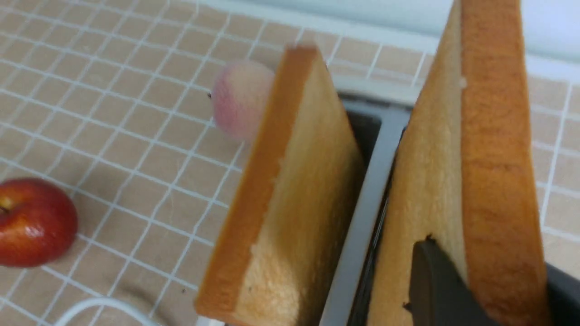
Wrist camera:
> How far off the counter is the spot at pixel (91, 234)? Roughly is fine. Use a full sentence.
The spot at pixel (91, 234) is 0 mm above the counter.
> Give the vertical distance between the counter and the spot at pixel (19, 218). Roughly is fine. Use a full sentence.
Measured up from the counter, the spot at pixel (19, 218) is at 67 mm.
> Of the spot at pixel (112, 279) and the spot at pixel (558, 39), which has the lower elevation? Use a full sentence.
The one that's lower is the spot at pixel (112, 279).
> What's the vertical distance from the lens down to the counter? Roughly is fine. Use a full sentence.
The lens's height over the counter is 367 mm.
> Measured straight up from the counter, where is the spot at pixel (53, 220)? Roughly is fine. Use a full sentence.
Relative to the counter, the height of the spot at pixel (53, 220) is 49 mm.
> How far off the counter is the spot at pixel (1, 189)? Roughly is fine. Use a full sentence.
The spot at pixel (1, 189) is 69 mm above the counter.
